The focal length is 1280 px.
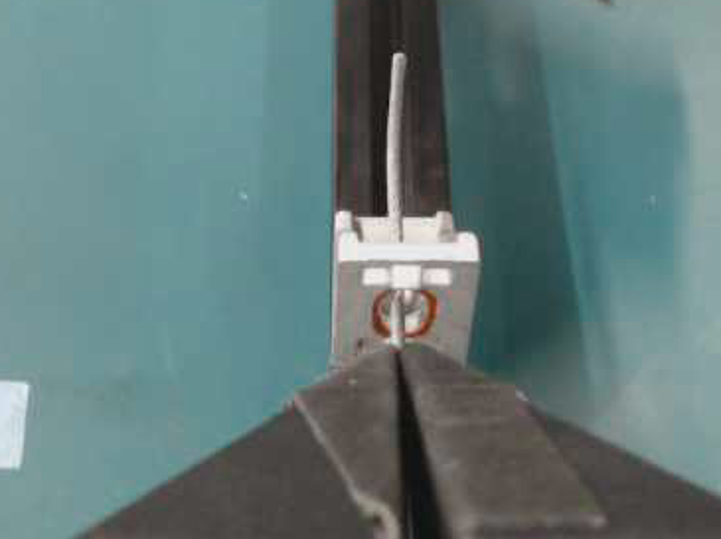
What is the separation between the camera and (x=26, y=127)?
269mm

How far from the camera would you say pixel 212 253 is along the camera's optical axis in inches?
9.86

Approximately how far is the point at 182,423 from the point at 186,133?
0.230 feet

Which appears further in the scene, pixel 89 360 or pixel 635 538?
pixel 89 360

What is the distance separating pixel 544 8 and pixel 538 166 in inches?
1.92

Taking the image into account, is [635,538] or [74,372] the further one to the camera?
[74,372]

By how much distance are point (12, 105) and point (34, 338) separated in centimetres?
6.1

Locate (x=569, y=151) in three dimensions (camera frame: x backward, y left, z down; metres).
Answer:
(-0.270, -0.044, -0.025)

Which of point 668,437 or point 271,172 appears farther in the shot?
point 271,172

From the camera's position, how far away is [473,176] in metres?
0.266

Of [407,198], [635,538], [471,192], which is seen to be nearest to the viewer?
[635,538]

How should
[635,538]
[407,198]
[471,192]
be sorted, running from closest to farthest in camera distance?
[635,538]
[407,198]
[471,192]

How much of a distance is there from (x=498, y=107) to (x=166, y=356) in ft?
0.304

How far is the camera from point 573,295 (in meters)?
0.248

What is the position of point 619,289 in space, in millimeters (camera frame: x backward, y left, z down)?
(-249, -50, 4)

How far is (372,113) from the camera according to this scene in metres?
0.226

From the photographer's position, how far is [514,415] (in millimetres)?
114

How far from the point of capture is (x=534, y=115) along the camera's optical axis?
0.277 metres

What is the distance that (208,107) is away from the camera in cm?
27.4

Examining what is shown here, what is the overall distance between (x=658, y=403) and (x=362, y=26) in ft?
0.287

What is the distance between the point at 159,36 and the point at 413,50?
0.251ft

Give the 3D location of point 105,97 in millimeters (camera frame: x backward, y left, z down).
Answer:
(-275, 54, -37)

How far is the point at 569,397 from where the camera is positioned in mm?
234
